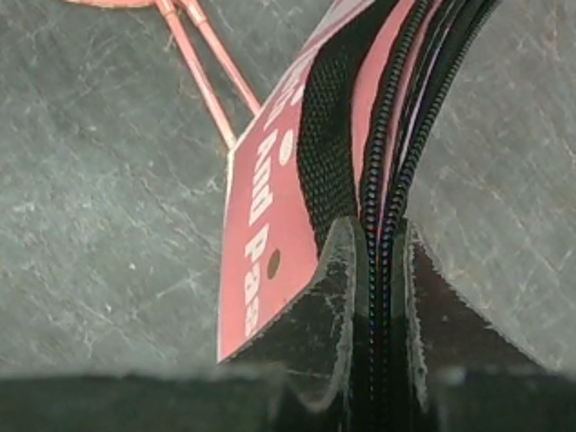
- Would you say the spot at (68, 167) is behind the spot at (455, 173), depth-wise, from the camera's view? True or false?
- false
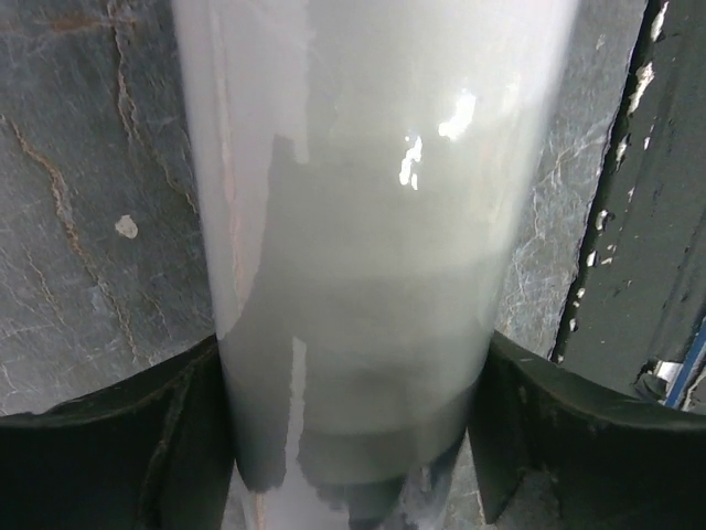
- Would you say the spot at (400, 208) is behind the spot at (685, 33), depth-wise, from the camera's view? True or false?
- false
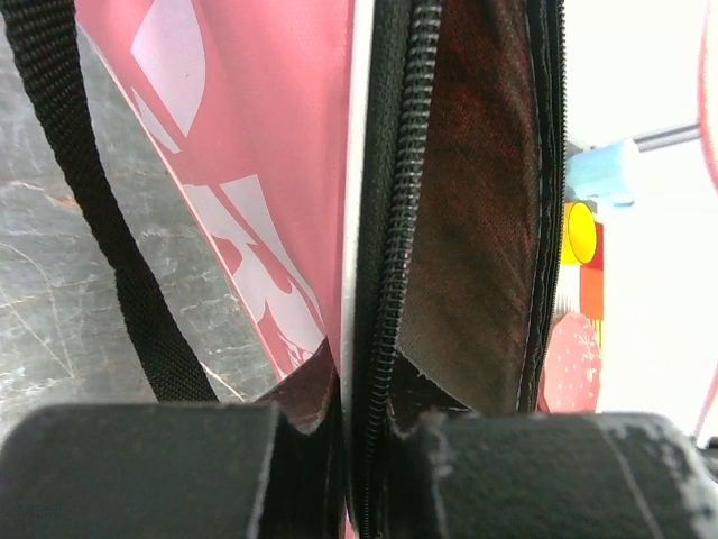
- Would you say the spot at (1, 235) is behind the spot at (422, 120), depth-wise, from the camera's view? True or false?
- true
